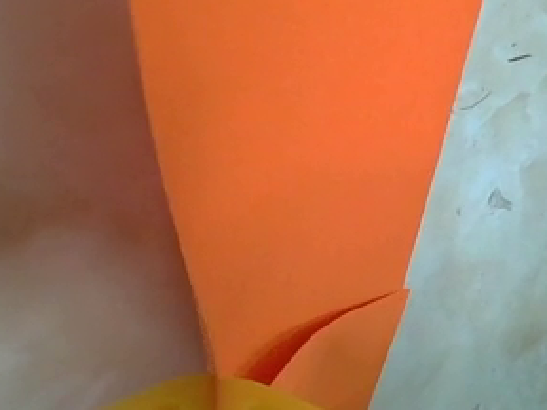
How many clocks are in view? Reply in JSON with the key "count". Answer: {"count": 0}
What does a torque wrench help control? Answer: How tightly a fastener is turned
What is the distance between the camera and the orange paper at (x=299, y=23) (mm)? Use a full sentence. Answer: The camera's distance to the orange paper at (x=299, y=23) comes out to 141 millimetres.
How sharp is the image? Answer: It is soft and low in detail, with the left side especially blurry.
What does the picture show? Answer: A close view of a flat orange, paper-like piece with a curved slit near its lower end, beside a pale, marked surface, with something yellow at the bottom edge.
